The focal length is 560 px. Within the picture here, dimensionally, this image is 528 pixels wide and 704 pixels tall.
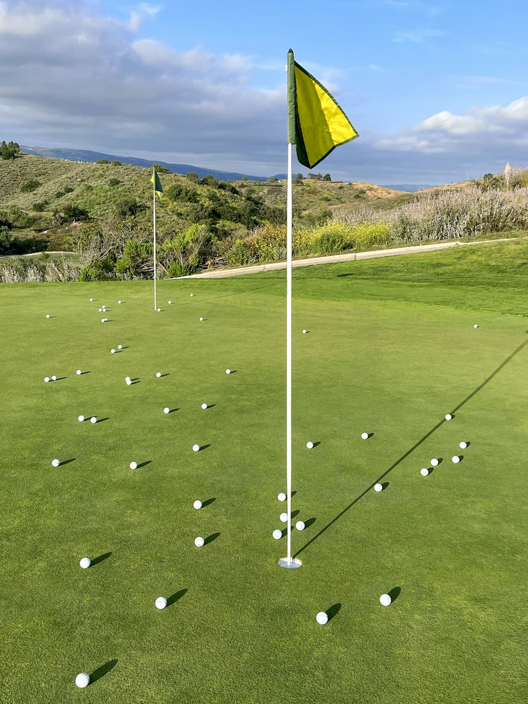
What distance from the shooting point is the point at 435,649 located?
9.50 ft

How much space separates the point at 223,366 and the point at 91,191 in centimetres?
6228

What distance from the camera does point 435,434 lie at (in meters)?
5.91

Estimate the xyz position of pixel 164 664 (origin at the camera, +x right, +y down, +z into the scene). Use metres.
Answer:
(-0.50, 1.56, 2.78)

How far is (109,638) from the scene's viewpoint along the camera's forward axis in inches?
117

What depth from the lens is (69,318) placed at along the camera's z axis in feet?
41.2

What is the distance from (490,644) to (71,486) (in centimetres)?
339

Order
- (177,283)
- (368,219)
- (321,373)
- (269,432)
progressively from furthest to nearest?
(368,219)
(177,283)
(321,373)
(269,432)

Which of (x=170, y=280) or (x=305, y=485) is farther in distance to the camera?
(x=170, y=280)

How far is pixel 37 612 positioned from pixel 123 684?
0.82 m

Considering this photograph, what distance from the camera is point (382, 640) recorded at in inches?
116

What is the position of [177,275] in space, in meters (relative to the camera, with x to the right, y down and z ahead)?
(-4.36, -3.84, 28.08)

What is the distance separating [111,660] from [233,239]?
36182mm

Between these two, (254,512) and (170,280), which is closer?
(254,512)

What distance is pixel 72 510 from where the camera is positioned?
4.33 meters

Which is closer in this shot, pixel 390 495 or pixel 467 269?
pixel 390 495

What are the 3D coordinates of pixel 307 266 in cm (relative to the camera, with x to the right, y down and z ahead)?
(169, -329, 2150)

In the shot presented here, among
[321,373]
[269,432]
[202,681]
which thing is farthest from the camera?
[321,373]

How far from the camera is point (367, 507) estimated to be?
14.4ft

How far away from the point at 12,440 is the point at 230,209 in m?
55.2

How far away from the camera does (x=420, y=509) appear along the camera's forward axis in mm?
4402

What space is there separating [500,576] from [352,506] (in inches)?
47.2

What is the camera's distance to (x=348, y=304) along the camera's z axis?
50.2 feet
